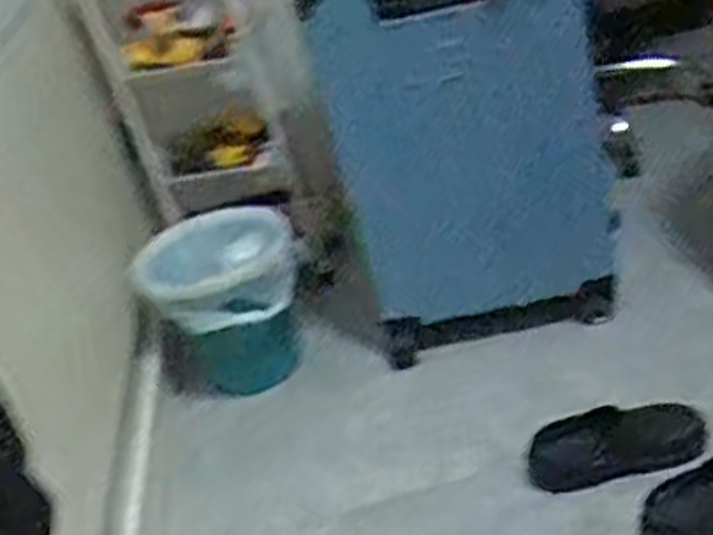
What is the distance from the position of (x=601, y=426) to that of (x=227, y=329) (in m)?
0.611

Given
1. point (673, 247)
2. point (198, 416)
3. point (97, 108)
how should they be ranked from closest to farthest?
1. point (673, 247)
2. point (198, 416)
3. point (97, 108)

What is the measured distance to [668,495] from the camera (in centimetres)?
122.7

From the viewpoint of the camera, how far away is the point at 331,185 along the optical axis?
183.1 cm

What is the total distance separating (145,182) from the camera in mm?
1956

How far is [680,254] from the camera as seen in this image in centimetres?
146.5

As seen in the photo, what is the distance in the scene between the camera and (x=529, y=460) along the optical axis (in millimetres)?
1365

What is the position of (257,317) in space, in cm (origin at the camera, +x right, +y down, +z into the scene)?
(-15.2, 7.8, 156.8)

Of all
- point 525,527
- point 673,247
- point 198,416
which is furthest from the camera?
point 198,416

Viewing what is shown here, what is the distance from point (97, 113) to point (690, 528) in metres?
1.293

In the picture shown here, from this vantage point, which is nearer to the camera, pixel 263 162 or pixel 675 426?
pixel 675 426

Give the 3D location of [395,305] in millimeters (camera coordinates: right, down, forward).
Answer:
(69, 67, 1780)

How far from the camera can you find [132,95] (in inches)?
75.27

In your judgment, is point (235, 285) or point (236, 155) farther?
point (236, 155)

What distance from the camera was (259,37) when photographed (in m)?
1.856

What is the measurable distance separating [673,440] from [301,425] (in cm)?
56.6

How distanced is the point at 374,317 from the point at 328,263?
0.128 metres

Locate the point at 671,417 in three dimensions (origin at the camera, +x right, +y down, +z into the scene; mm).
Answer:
(430, 206, 1338)

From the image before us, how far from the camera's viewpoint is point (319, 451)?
4.990 ft

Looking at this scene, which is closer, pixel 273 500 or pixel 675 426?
pixel 675 426

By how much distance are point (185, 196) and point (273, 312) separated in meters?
0.480

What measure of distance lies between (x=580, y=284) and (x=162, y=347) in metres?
0.686

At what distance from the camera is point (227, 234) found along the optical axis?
1653mm
